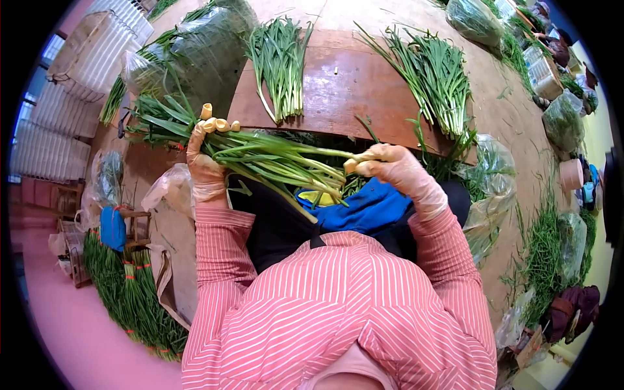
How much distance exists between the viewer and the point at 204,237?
29.3 cm

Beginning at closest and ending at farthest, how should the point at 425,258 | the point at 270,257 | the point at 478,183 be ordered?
the point at 425,258 < the point at 270,257 < the point at 478,183

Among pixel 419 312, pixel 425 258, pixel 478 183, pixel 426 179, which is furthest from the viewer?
pixel 478 183

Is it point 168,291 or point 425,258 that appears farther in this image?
point 168,291

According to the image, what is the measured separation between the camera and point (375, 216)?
0.514 m

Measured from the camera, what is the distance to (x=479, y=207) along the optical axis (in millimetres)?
557

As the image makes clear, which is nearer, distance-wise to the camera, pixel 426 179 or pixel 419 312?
pixel 419 312

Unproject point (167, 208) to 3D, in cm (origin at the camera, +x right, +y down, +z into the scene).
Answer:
(-83.1, 5.9, 90.3)

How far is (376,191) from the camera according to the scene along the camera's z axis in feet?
1.719

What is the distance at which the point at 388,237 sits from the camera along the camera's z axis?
17.17 inches

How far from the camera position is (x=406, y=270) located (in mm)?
218

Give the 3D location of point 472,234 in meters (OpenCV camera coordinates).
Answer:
(0.618, 0.142, 0.589)

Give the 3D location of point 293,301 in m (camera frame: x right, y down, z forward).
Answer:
(-0.022, 0.112, 0.193)

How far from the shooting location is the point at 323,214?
1.843ft

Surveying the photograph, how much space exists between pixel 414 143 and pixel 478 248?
0.530 meters

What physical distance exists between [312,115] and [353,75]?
18.3 cm

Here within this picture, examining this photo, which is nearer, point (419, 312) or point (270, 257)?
point (419, 312)

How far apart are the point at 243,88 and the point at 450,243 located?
65.0cm

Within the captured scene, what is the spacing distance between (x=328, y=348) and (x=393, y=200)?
0.439 m

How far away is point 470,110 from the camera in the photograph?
17.87 inches

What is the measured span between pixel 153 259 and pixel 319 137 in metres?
1.157

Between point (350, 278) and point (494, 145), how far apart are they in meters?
0.837

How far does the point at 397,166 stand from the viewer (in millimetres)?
284
